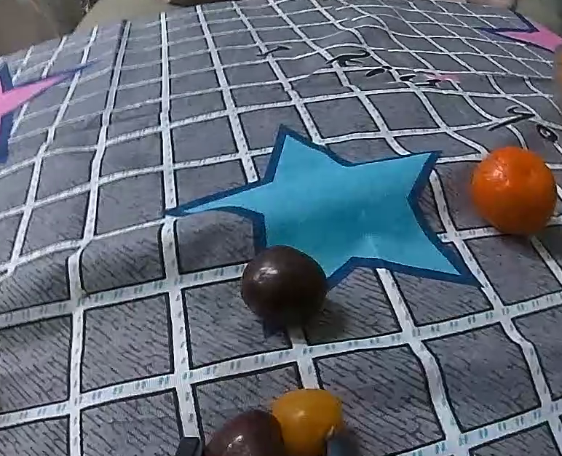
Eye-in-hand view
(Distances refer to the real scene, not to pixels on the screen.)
The straight-line distance between pixel x=395, y=254 and pixel x=6, y=178 is 223 millimeters.
Relative to the camera, pixel x=353, y=331 sits at a depth of 150 millimeters.
The additional distance from the camera to pixel x=6, y=178, beyond pixel x=395, y=254, is 62 millimeters.
Measured from the camera, pixel x=281, y=420 is 112 millimeters away.
In the comparison between pixel x=229, y=87 and pixel x=28, y=92, the closer to the camera is pixel x=229, y=87.
